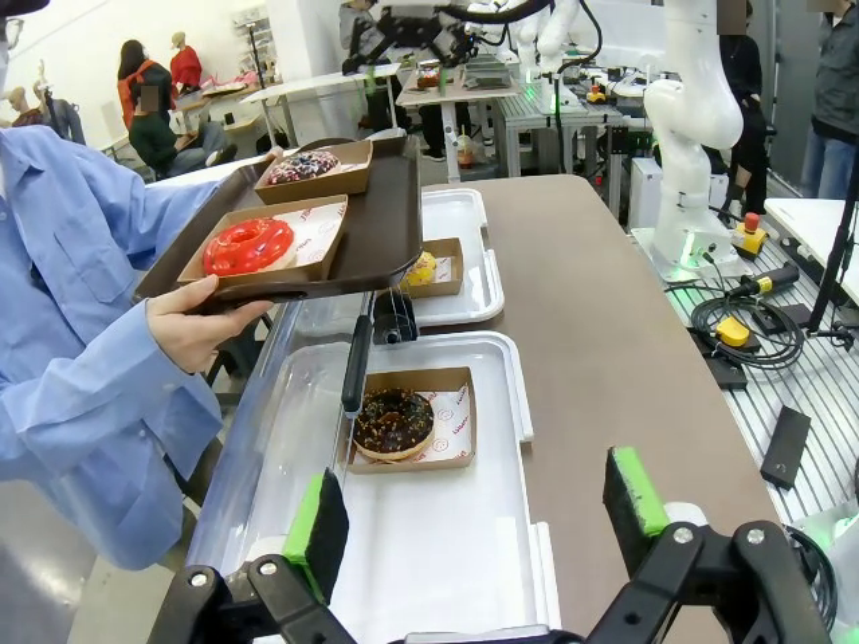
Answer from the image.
For grasp planning: is the width of the dark sprinkled donut at pixel (395, 419) less than 60mm? (Y/N)
N
Pretend the robot grabs the dark sprinkled donut at pixel (395, 419) and brings it to the red donut at pixel (239, 258). Does the gripper carry it left or right in the frame?
left
From what you can see on screen, is the dark sprinkled donut at pixel (395, 419) up or down from the red donut at pixel (239, 258)?
down
